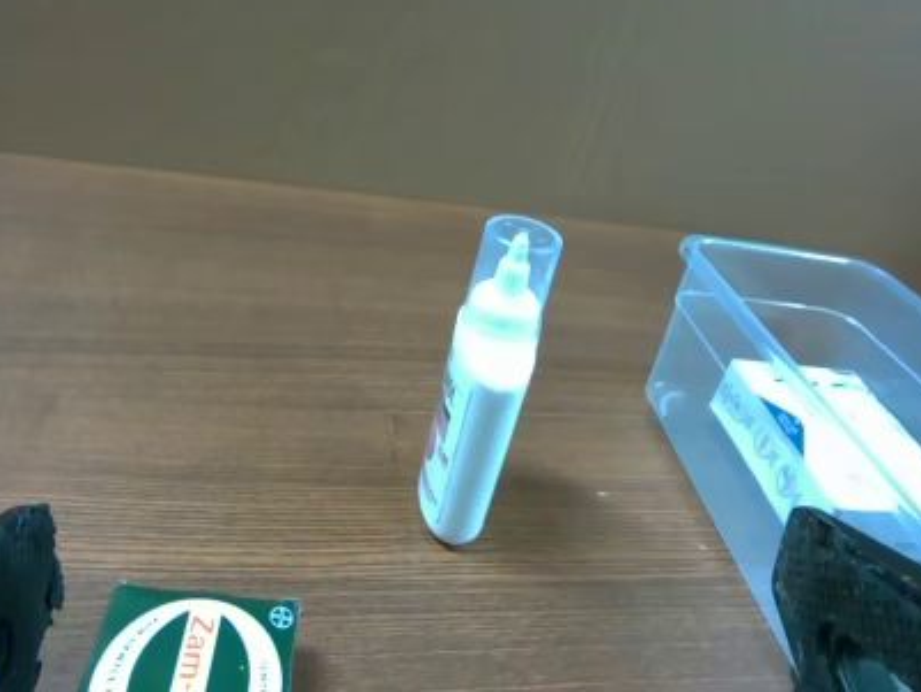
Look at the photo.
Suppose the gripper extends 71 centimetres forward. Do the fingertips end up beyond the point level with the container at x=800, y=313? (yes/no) yes
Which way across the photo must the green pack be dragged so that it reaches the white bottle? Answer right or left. right
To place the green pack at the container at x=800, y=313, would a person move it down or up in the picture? up
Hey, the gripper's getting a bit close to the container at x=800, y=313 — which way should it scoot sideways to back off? left
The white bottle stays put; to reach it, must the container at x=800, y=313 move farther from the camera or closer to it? closer
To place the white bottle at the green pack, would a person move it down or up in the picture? down
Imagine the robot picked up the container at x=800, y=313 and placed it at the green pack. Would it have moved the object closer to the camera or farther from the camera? closer
